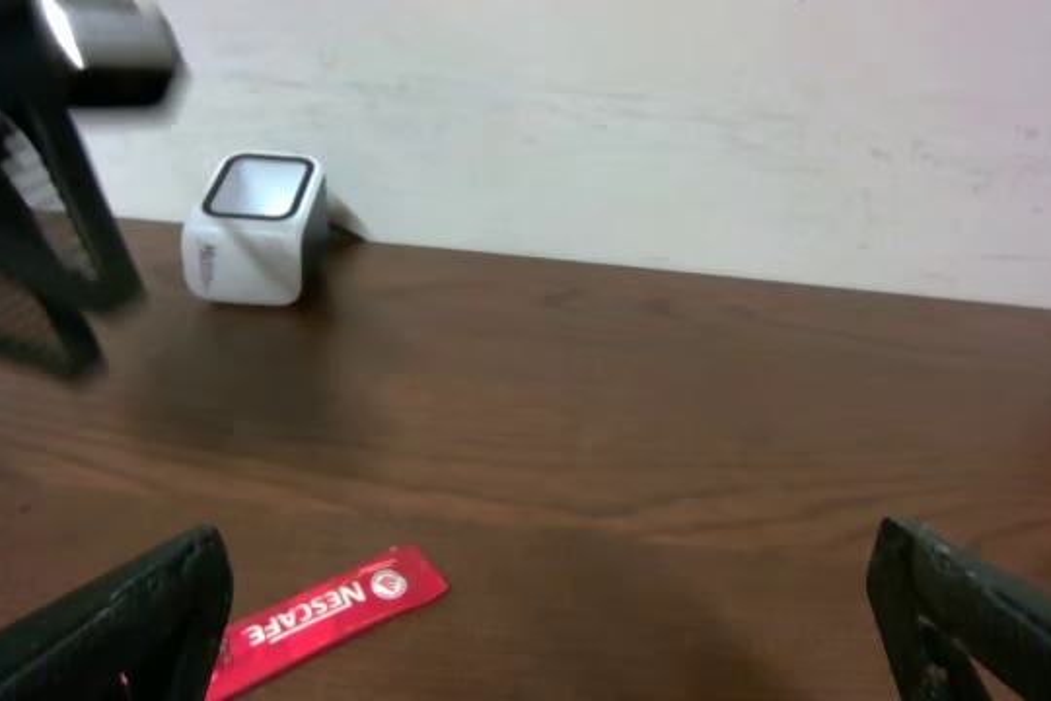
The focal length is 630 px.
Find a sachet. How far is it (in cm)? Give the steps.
Pixel: (322, 604)
Endpoints: (304, 592), (330, 648)
Size in pixels = √((330 − 304)² + (648 − 592)²) = 62 px
Actual size ≈ 2.7 cm
Depth = focal length × actual size ÷ size in pixels = 630 × 2.7 ÷ 62 = 27.4 cm
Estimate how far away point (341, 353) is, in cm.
44.2
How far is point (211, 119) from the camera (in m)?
0.556
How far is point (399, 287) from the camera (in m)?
0.534
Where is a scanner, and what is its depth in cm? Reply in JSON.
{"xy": [257, 230], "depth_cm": 45.8}
